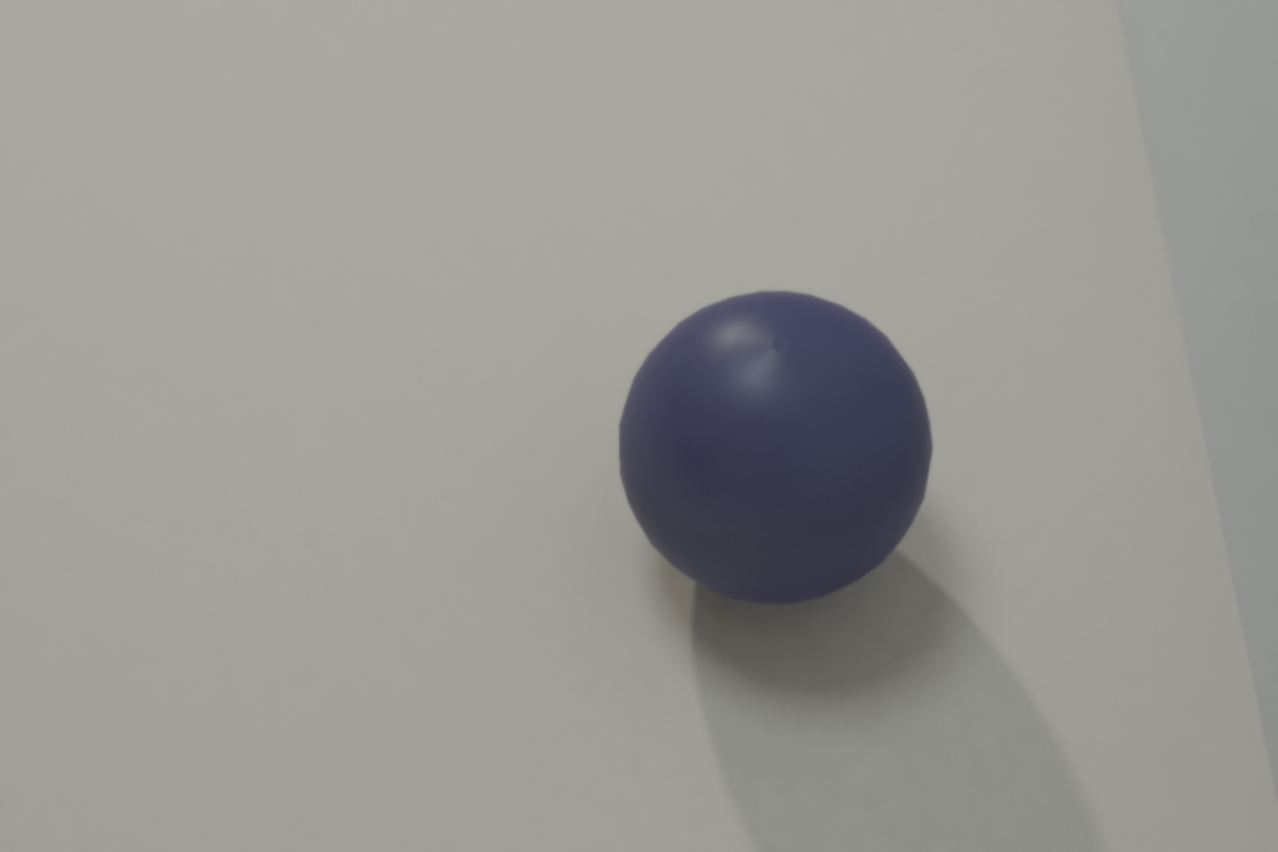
- At what distance from the camera does the ball near (775, 447) appear, in centimetres? Leave out the unit.
= 29.2
- How far away does point (639, 346) sit from the point where this was shot, in centimetres? Leave out the unit.
= 36.0
- From the camera's viewpoint, is point (215, 195) closer in than point (871, 366)?
= No.
- Estimate how far the ball near (775, 447) lies from point (907, 421) in the physical scene. I need it in centimetres. Leave out the unit.
= 2.2
